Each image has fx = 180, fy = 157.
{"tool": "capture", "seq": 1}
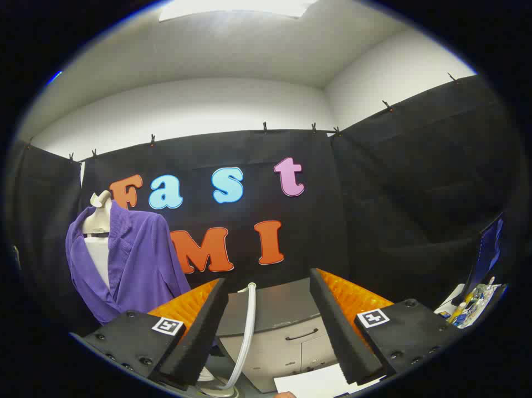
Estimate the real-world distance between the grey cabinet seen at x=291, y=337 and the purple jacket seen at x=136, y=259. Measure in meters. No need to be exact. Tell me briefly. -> About 0.5 m.
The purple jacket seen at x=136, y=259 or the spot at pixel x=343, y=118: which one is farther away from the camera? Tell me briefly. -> The farther one is the spot at pixel x=343, y=118.
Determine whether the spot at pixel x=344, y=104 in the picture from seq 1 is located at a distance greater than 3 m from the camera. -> no
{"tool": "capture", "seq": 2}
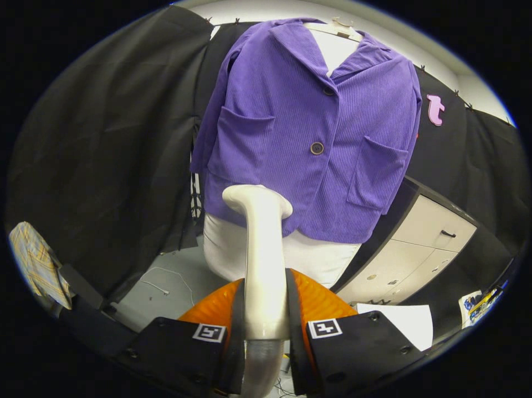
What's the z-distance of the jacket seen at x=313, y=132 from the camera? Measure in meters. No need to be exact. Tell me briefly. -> I'd say 0.3 m.
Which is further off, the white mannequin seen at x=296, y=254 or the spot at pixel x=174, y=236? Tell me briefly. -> It's the spot at pixel x=174, y=236.
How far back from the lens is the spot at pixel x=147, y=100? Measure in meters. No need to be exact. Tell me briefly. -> It's roughly 0.6 m from the lens.
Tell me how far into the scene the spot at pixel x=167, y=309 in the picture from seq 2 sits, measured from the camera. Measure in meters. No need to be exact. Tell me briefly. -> Around 0.8 m.
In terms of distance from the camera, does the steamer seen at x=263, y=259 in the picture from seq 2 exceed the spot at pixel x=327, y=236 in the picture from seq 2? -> no
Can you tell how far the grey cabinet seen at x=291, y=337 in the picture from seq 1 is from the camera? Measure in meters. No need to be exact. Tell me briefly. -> Around 0.4 m.
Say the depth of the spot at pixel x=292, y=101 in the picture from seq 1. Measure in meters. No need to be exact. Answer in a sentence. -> The spot at pixel x=292, y=101 in the picture from seq 1 sits about 1.8 m away.
